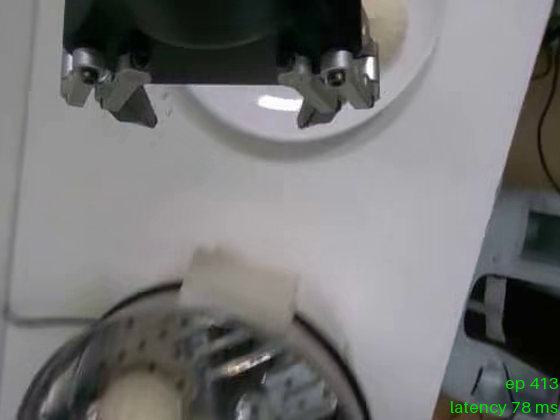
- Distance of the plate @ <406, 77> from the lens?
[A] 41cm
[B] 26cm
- A
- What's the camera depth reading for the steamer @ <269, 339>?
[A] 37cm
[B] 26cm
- B
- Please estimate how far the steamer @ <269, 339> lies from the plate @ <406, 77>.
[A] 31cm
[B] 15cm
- A
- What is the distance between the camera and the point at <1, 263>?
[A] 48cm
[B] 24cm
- A
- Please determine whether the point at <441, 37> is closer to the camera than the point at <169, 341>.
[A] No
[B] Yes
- A
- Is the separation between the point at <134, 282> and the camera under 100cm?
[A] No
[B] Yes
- B
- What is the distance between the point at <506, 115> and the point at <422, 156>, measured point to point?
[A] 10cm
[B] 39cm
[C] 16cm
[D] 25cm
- A
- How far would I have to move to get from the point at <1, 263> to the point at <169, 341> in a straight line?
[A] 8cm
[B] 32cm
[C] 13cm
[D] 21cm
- B
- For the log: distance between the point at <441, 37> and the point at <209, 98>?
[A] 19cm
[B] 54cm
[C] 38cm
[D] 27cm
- D
